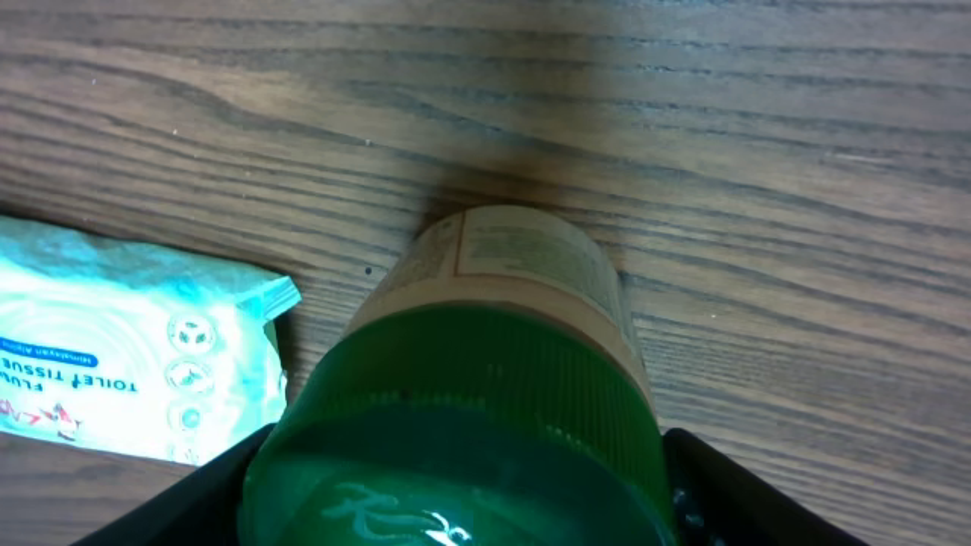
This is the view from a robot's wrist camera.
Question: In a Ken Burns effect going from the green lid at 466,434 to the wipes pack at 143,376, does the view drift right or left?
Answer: Left

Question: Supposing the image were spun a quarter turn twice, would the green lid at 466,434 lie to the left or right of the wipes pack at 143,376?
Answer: Left

